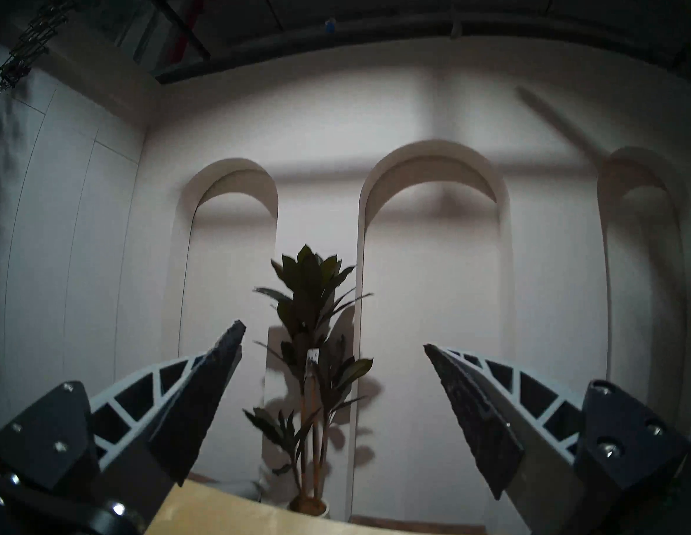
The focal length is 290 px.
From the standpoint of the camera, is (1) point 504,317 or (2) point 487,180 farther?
(2) point 487,180

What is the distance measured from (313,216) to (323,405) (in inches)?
40.14

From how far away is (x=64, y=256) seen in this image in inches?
56.45

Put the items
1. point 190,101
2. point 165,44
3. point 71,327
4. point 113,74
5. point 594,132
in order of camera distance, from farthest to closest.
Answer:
1. point 165,44
2. point 190,101
3. point 113,74
4. point 71,327
5. point 594,132

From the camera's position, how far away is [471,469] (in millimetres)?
1408

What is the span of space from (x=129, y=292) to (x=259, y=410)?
4.209ft

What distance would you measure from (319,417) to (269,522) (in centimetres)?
91.1

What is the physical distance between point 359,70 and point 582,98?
1387 millimetres

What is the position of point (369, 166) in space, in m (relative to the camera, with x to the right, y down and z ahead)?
(0.139, -0.578, 1.609)

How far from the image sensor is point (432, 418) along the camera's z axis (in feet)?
4.952

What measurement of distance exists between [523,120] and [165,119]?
98.76 inches

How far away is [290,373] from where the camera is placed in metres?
1.527

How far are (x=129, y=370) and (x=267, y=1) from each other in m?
4.115

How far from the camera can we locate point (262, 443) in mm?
1495

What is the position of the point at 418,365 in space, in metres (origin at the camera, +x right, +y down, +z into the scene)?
(0.413, 0.551, 1.575)

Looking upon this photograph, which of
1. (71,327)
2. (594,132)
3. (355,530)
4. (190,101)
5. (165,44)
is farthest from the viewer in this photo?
(165,44)

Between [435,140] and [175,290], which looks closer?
[435,140]

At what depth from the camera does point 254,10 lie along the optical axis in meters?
3.023

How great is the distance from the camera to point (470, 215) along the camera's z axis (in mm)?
1634

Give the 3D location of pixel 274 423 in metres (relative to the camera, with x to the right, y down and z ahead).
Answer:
(-0.356, 0.786, 1.370)

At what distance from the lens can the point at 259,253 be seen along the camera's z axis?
187.9 cm

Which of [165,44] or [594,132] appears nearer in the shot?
[594,132]

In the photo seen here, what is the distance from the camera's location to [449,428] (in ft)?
4.849
